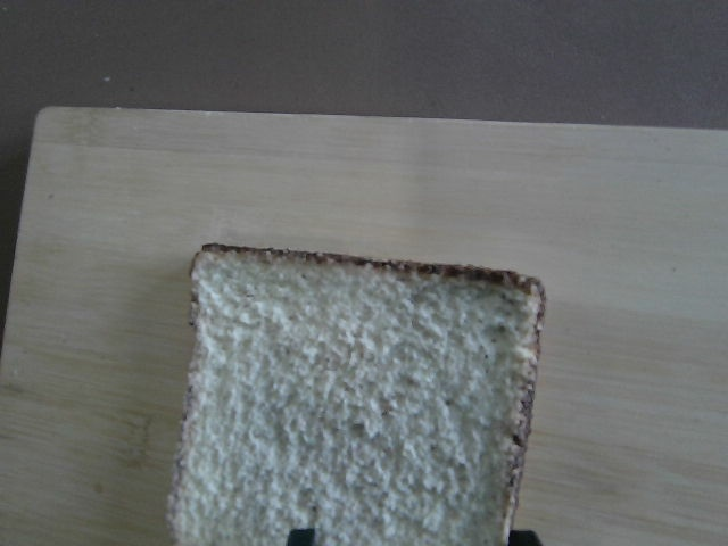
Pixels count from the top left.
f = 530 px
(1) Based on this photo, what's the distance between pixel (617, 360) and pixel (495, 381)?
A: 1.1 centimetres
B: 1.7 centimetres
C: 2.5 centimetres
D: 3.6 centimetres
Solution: D
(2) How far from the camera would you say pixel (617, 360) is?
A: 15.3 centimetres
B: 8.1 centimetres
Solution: A
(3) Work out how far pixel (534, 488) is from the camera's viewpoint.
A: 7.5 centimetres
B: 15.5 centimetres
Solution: B
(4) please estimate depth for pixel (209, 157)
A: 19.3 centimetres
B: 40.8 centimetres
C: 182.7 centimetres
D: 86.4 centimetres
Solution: A
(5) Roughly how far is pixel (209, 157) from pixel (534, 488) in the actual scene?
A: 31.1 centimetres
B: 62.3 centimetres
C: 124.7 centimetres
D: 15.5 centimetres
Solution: D
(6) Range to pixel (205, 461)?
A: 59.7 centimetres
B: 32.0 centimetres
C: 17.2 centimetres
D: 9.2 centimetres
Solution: C
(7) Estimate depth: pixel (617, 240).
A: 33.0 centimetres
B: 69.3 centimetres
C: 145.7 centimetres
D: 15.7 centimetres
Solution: D
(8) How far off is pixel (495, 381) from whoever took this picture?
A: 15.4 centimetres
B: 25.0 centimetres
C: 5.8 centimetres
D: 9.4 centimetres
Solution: A
